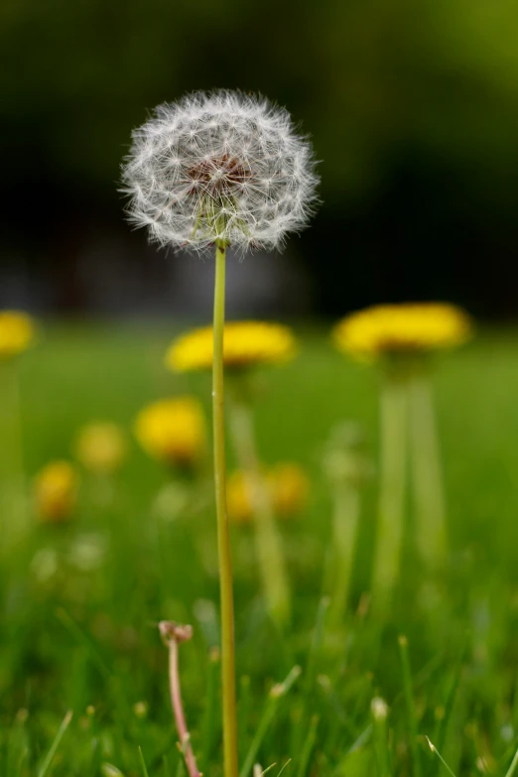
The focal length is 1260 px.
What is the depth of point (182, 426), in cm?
47.6
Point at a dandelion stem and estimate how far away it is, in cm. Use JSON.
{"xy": [390, 491], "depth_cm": 46.9}
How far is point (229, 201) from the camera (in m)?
0.25
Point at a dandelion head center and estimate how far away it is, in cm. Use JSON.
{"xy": [218, 175], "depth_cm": 24.8}
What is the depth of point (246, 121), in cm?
25.8
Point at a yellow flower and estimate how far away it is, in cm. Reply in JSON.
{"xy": [402, 329], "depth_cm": 38.7}
